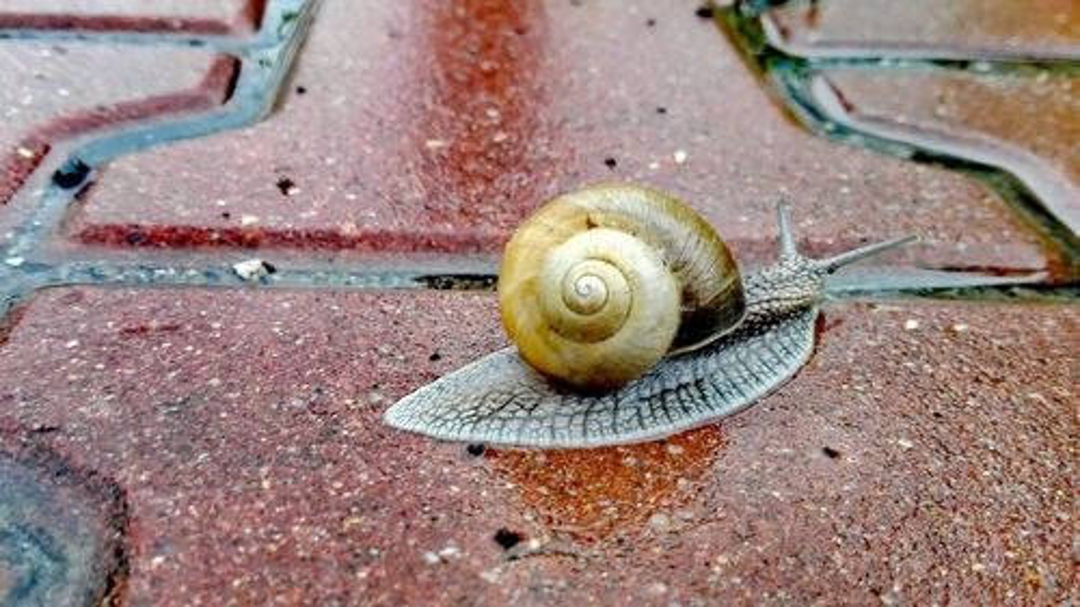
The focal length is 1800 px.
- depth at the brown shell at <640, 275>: 17.3 cm
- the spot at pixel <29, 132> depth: 19.3 cm
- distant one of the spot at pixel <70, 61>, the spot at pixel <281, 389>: the spot at pixel <70, 61>
